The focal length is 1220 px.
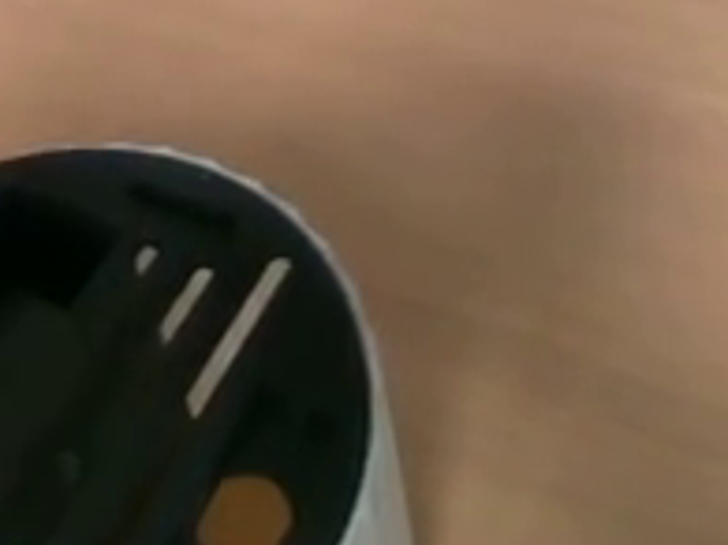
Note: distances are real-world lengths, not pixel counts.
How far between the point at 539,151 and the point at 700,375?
0.415 feet

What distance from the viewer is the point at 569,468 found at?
0.481 metres

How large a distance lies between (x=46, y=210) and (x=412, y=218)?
0.889ft

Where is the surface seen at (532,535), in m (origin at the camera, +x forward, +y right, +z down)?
(0.468, 0.059, 0.094)

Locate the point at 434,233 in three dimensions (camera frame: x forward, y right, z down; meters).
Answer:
(0.546, 0.029, -0.019)

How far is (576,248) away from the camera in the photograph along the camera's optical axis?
1.762 feet

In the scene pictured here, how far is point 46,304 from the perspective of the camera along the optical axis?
0.291 m

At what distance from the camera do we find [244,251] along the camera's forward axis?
11.36 inches

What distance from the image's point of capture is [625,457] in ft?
1.583

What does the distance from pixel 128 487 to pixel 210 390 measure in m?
0.027

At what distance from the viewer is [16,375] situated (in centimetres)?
27.5

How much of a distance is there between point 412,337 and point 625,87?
0.550 feet

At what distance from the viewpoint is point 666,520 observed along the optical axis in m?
0.468

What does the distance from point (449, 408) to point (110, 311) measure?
0.780ft

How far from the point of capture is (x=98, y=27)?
2.099 feet

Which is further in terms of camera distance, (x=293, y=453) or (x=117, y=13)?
(x=117, y=13)

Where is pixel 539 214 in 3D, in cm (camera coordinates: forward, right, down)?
(54.8, 7.4, -2.7)

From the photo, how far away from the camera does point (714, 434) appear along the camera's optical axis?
48.6 centimetres

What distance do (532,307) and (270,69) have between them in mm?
189
